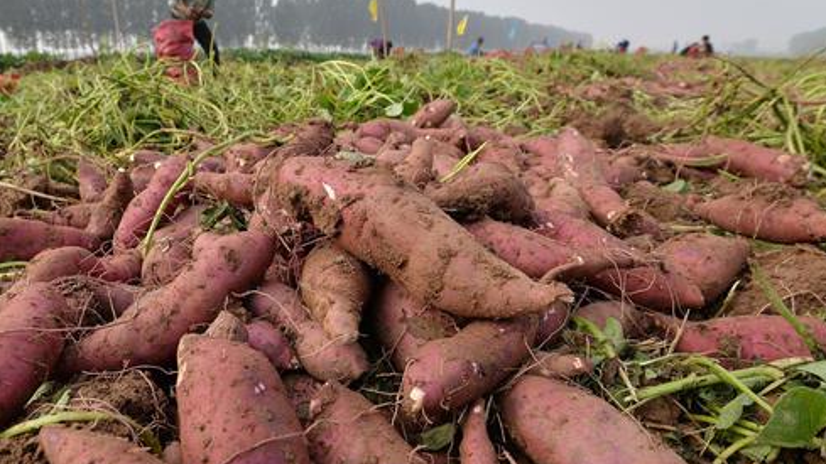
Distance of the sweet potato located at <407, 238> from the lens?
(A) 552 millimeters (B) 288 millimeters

(A) 552 millimeters

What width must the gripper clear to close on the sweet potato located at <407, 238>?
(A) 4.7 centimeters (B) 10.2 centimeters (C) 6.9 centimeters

(C) 6.9 centimeters

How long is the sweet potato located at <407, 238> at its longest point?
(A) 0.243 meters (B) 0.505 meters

(A) 0.243 meters

